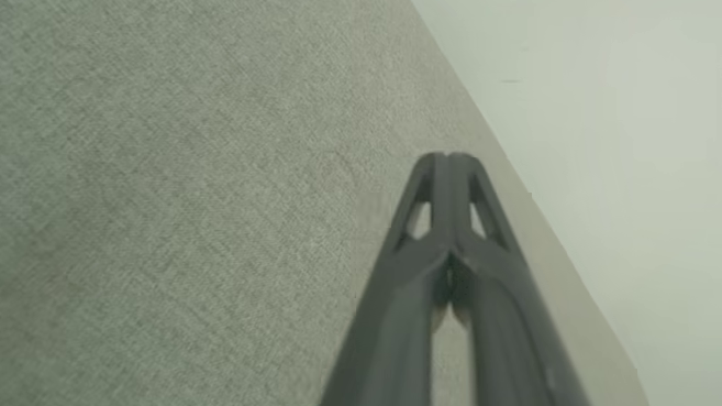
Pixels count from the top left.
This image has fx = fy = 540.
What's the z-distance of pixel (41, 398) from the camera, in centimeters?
14.3 cm
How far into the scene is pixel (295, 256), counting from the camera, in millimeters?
213 mm
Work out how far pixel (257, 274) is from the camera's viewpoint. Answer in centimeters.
19.7 cm
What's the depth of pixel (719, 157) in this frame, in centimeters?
65.1 cm
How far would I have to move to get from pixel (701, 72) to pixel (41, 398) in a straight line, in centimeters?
68.0 cm
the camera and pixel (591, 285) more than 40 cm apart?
yes
